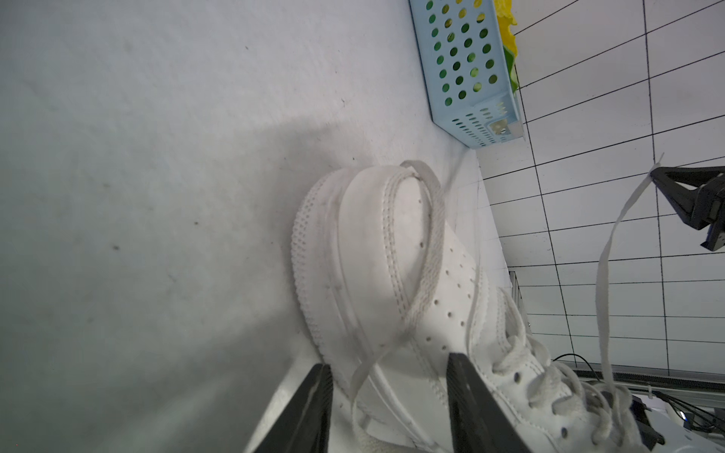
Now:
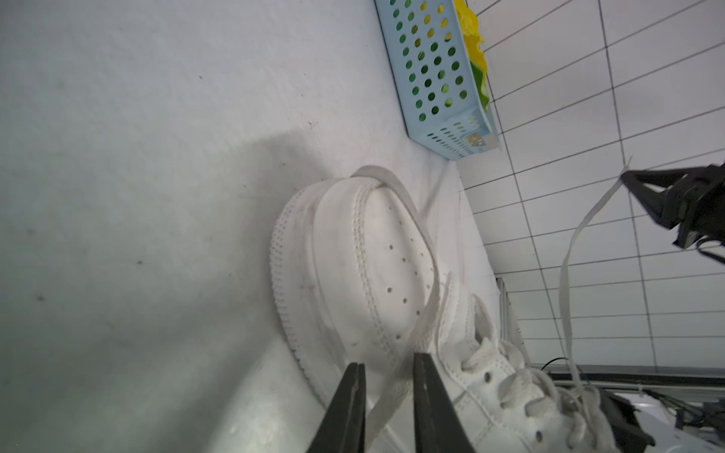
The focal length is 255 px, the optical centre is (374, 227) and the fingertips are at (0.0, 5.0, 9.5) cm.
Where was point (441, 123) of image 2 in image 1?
[467, 108]
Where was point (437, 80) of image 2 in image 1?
[466, 63]
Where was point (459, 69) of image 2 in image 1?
[490, 52]
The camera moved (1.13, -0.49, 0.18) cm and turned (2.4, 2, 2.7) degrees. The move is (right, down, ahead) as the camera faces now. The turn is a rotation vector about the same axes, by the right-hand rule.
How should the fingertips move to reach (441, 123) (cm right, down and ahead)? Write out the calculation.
Match in image 1: (467, 108)
Lens distortion: small
Without the rotation = (467, 108) rotated by (-2.4, -2, -2.7) degrees = (450, 118)
Shift in x = 450 − 441 = 9 px, too small to triangulate
Depth by eye ≈ 26.9 cm
Right of the camera ≈ 7.0 cm
Down from the camera ≈ -10.4 cm
Offset = (right, down, depth) − fingertips = (7.0, -10.4, 26.9) − (0.0, 5.0, 9.5) = (7.0, -15.4, 17.4) cm
Between the fingers? no
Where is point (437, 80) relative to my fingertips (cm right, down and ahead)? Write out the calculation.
Match in image 1: (466, 63)
Lens distortion: small
Without the rotation = (466, 63) rotated by (-2.4, -2, -2.7) degrees = (447, 76)
Shift in x = 447 − 437 = 10 px
Pixels from centre = 447 − 374 = 73 px
Depth = (focal length × move right − pixels from centre × move ahead) / shift = (255 × 1.13 − 73 × 0.18) / 10 = (288.15 − 13.14) / 10 = 275.01 / 10 = 27.5 cm
Right of the camera ≈ 6.7 cm
Down from the camera ≈ -14.9 cm
Offset = (right, down, depth) − fingertips = (6.7, -14.9, 27.5) − (0.0, 5.0, 9.5) = (6.7, -19.9, 18.0) cm
Between the fingers? no
